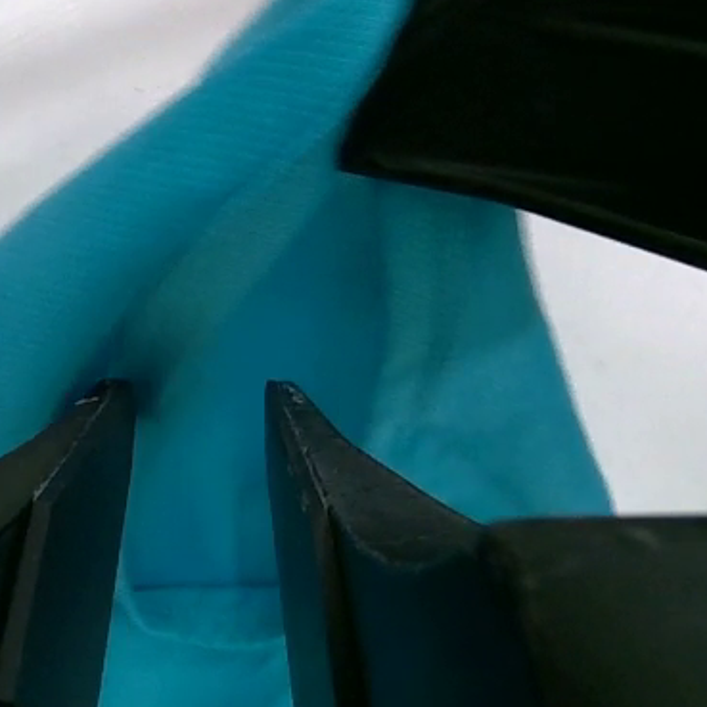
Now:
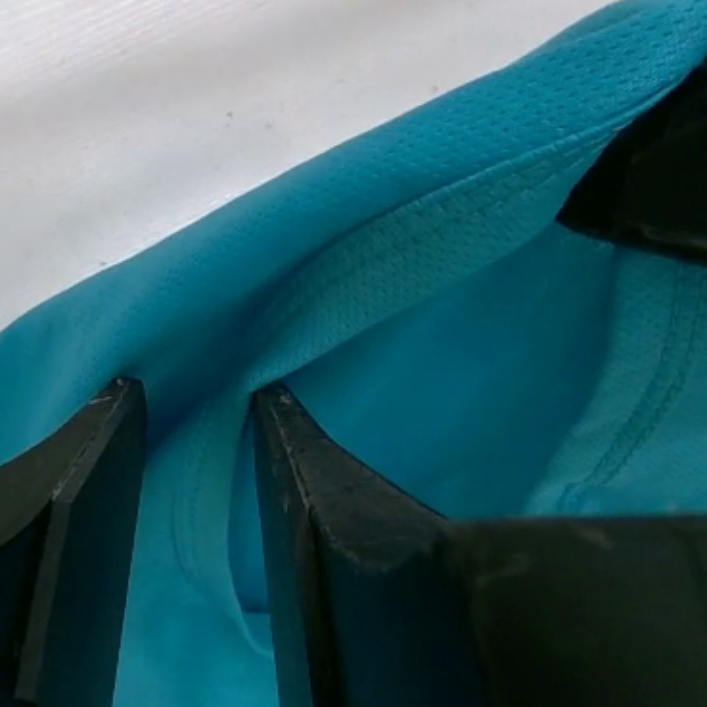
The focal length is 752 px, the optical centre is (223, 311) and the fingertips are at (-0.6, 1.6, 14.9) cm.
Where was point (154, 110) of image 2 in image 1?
[64, 88]
